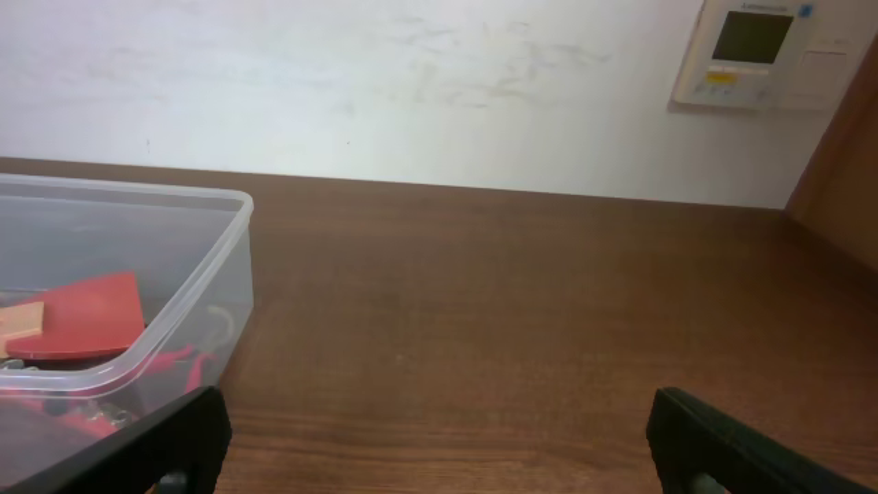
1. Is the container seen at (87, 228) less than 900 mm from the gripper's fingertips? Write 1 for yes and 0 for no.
1
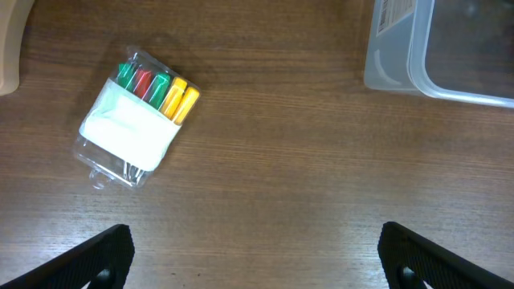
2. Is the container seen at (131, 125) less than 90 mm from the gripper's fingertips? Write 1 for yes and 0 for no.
0
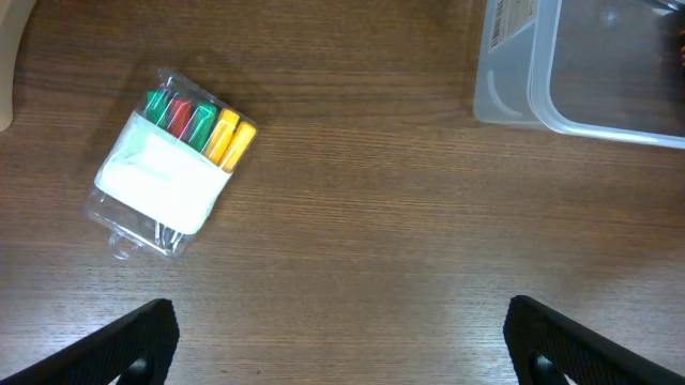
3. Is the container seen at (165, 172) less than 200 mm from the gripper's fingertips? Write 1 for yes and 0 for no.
1
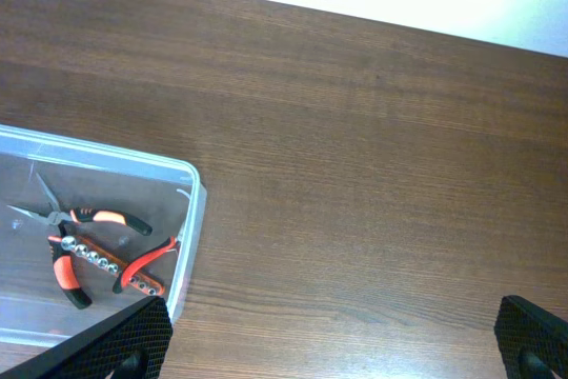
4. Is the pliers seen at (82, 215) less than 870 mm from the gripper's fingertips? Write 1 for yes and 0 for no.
1
